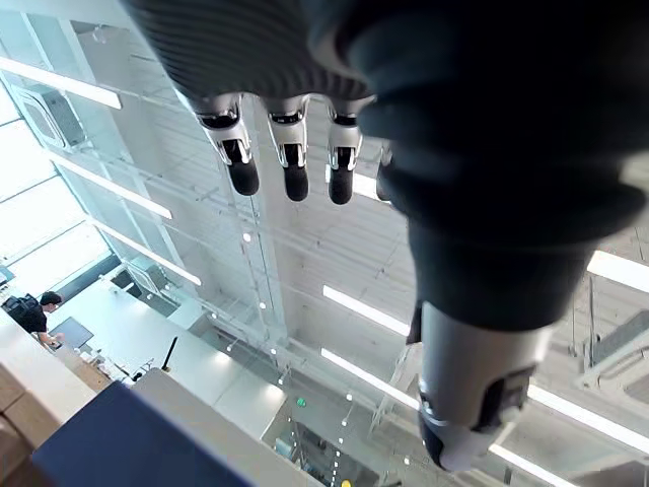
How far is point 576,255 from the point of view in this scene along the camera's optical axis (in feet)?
0.170

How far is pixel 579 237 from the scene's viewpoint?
3.5 cm

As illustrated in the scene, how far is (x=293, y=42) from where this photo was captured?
0.172 ft

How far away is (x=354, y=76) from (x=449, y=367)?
6.9 cm

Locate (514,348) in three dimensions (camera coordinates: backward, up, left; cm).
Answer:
(-6.5, -2.0, -3.9)

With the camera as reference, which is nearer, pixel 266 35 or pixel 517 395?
pixel 266 35

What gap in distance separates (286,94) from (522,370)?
0.273ft

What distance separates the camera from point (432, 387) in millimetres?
83

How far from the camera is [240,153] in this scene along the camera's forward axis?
0.159 metres

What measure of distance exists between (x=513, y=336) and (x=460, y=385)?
2.0 centimetres

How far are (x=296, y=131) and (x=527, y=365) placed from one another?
10.0 centimetres

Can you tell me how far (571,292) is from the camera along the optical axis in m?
0.061

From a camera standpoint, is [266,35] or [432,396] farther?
[432,396]

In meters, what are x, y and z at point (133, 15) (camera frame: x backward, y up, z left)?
(-0.067, 0.052, 0.044)

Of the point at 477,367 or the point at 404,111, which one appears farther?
the point at 477,367

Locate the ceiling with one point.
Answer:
(305, 263)

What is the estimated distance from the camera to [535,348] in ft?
0.222

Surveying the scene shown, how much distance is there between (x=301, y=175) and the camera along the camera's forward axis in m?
0.188
